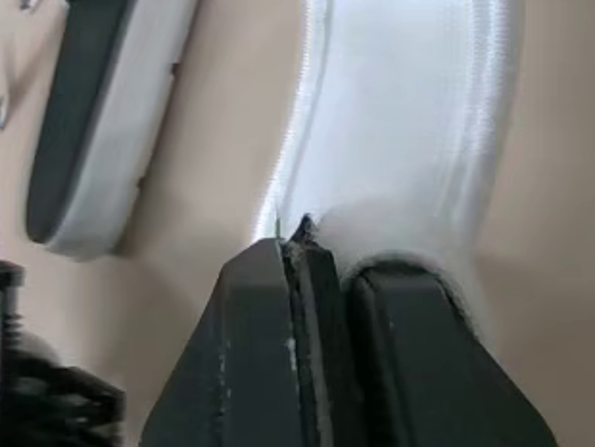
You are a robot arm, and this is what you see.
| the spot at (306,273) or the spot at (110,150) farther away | spot at (110,150) |
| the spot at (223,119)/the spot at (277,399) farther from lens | spot at (223,119) |
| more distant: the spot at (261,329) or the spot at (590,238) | spot at (590,238) |
